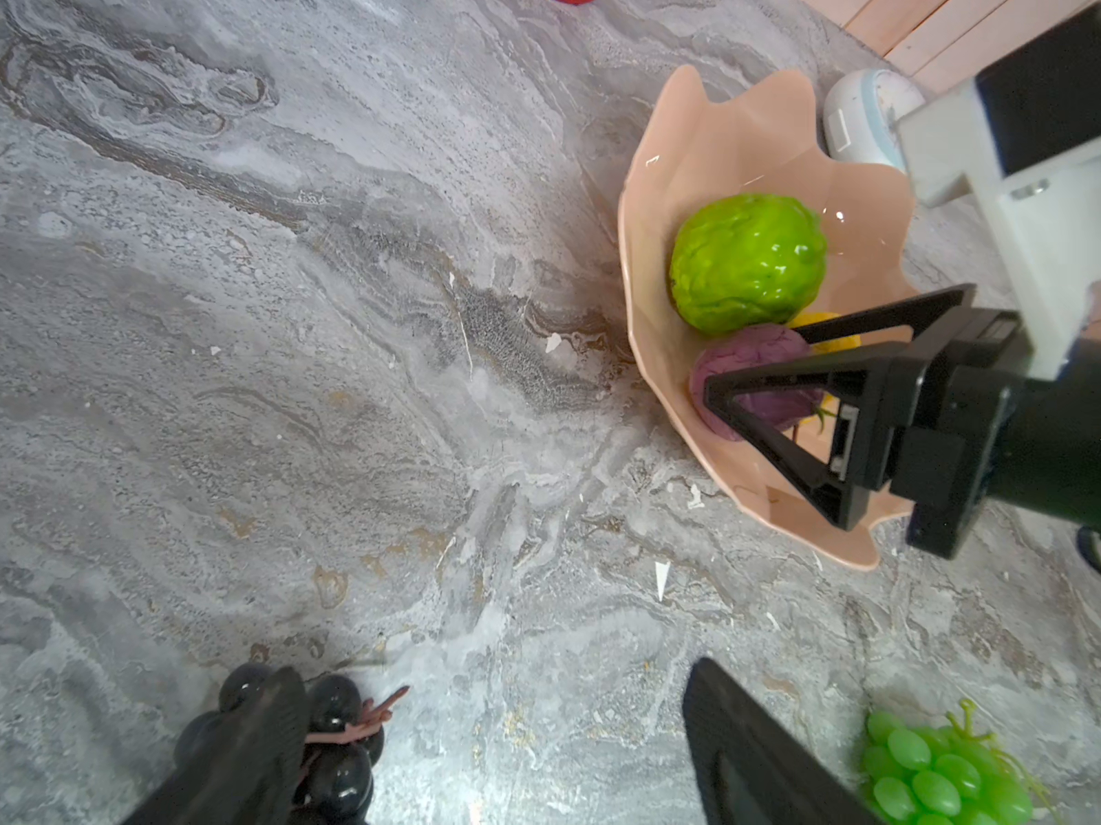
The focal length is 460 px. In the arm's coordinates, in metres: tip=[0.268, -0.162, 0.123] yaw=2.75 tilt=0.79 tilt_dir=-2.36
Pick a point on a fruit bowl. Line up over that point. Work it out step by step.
Fruit bowl: pixel (716, 150)
Spot straight below the gripper: (392, 618)
Error right in the picture ≈ 0.168 m
Error up in the picture ≈ 0.237 m
Picture right, in the arm's axes = (cos(yaw), sin(yaw)) = (cos(2.75), sin(2.75)) = (-0.924, 0.382)
Picture up, in the arm's axes = (-sin(yaw), cos(yaw)) = (-0.382, -0.924)
Move = error right × picture right + error up × picture up = 0.168 × (-0.924, 0.382) + 0.237 × (-0.382, -0.924) = (-0.246, -0.155) m
New position = tip + move = (0.268, -0.162) + (-0.246, -0.155) = (0.022, -0.317) m
Length of the move = √((-0.246)² + (-0.155)²) = 0.291 m
Lined up before moving (within 0.02 m)? 0.291 ≥ 0.02, so no
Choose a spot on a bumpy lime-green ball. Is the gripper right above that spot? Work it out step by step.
Bumpy lime-green ball: pixel (749, 247)
Spot straight below the gripper: (392, 618)
Error right in the picture ≈ 0.154 m
Error up in the picture ≈ 0.160 m
Picture right, in the arm's axes = (cos(yaw), sin(yaw)) = (cos(2.75), sin(2.75)) = (-0.924, 0.382)
Picture up, in the arm's axes = (-sin(yaw), cos(yaw)) = (-0.382, -0.924)
Move = error right × picture right + error up × picture up = 0.154 × (-0.924, 0.382) + 0.160 × (-0.382, -0.924) = (-0.203, -0.089) m
New position = tip + move = (0.268, -0.162) + (-0.203, -0.089) = (0.065, -0.251) m
Length of the move = √((-0.203)² + (-0.089)²) = 0.222 m
Lined up (within 0.02 m)? 0.222 ≥ 0.02, so no
